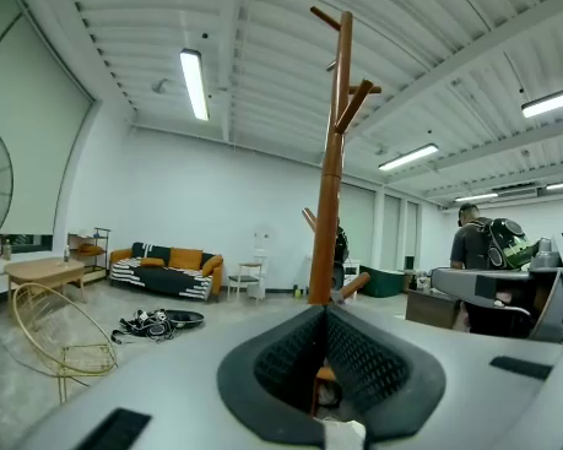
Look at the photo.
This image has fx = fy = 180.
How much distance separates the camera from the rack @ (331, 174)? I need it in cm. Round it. Around 33 centimeters.
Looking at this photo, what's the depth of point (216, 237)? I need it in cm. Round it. Around 413 centimeters.
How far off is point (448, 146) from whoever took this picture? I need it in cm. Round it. Around 263 centimeters.
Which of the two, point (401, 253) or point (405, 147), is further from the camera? Point (401, 253).
